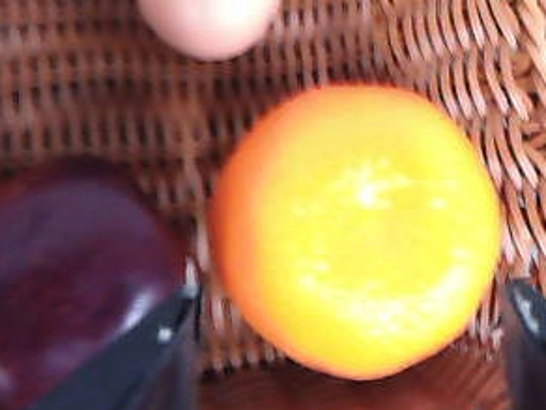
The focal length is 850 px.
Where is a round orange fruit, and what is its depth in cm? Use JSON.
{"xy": [356, 218], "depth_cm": 20.8}
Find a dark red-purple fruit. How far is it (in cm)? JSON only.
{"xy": [60, 259], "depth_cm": 18.6}
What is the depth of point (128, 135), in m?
0.256
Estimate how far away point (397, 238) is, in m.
0.210
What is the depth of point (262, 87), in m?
0.272
